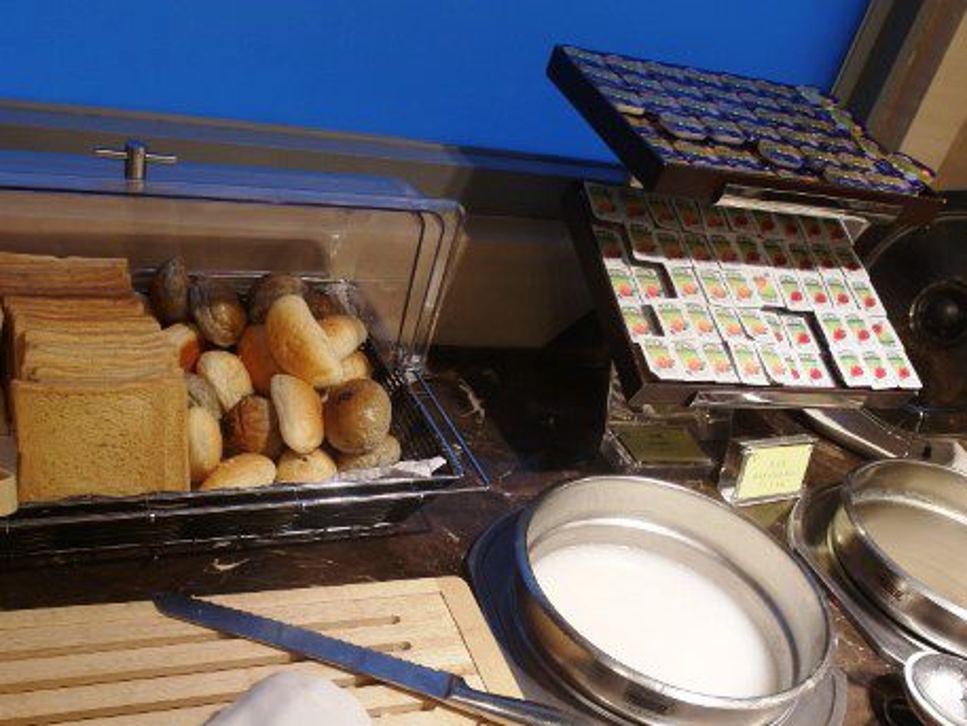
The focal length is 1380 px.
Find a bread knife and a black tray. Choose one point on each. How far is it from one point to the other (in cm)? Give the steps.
Bread knife: pixel (390, 669), depth: about 93.4 cm
Black tray: pixel (722, 178), depth: about 108.9 cm
Difference in the image plane: about 45.1 cm
Depth difference = 108.9 - 93.4 = 15.5 cm
Total distance = sqrt(difference in the image plane^2 + depth difference^2) = sqrt(45.1^2 + 15.5^2) = 47.7 cm
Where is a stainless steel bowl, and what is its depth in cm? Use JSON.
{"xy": [701, 553], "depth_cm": 115.0}
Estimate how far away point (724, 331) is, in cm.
116.7
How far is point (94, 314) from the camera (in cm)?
99.7
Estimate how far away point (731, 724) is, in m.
0.975
